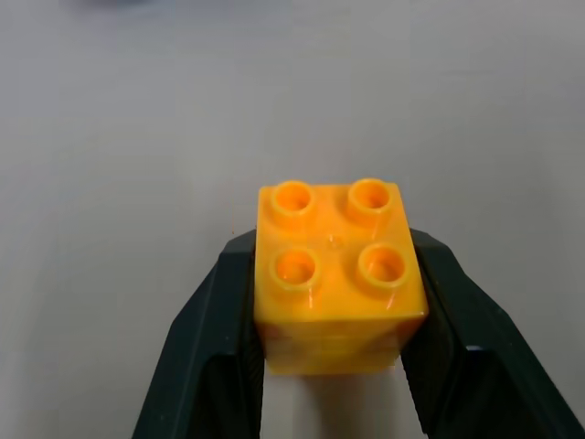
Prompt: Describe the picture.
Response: A dark two-fingered gripper holds a yellow-orange toy block with four round studs above a plain grey surface.

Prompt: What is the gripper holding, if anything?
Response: A yellow-orange studded toy block

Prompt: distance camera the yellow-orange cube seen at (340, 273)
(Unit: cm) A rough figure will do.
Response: 7

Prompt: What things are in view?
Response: Yellow-orange toy block, dark gripper fingers, grey surface, part of a dark object at the top edge

